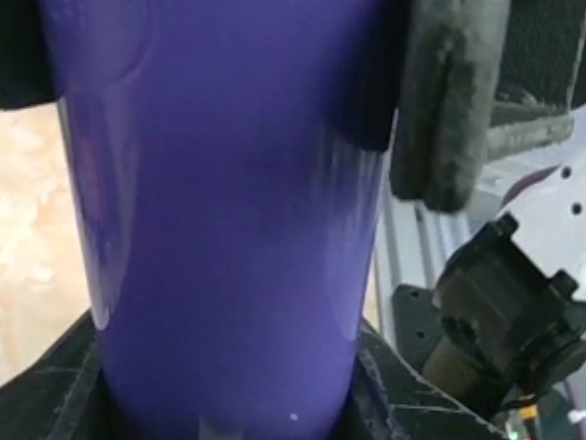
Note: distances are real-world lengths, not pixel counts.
What's the length of the vector from the spot at pixel x=480, y=381 to the spot at pixel x=456, y=296? Answer: 2.5 inches
What's the length of the vector from the spot at pixel x=170, y=324 to the spot at pixel x=269, y=314? Answer: 0.4 inches
What's the length of the vector from the spot at pixel x=283, y=225 to the spot at pixel x=344, y=174? Answer: 0.3 inches
